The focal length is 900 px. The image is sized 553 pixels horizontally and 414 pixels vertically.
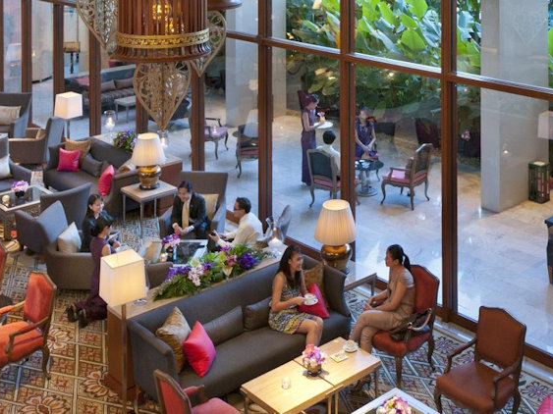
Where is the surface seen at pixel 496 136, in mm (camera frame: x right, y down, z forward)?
(2228, -711, 9062)

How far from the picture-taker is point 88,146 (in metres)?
14.0

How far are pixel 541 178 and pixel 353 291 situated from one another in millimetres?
2901

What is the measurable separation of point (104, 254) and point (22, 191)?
3.51 meters

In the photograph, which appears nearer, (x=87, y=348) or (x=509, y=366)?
(x=509, y=366)

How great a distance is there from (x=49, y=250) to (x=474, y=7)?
544 centimetres

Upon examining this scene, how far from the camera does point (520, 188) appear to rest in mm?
8942

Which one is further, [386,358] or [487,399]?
[386,358]

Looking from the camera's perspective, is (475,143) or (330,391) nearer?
(330,391)

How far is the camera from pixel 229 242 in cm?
1052

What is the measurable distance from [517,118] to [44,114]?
1110 cm

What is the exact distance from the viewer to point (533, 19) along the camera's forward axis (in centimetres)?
854

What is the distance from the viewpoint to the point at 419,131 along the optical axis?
987 cm

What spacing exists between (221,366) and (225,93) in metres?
5.55

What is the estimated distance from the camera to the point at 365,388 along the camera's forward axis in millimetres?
8559

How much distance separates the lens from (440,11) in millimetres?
9234

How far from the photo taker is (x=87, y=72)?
15.9 m

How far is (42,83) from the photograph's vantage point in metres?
17.6

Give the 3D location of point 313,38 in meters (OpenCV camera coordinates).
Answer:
(0.46, -2.05, 10.94)

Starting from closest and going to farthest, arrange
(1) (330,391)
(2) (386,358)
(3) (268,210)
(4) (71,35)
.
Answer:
1. (1) (330,391)
2. (2) (386,358)
3. (3) (268,210)
4. (4) (71,35)

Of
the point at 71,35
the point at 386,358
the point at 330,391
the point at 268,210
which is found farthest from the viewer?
the point at 71,35

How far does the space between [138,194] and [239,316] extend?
3938mm

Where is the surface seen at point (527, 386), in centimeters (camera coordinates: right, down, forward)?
(239, 171, 851)
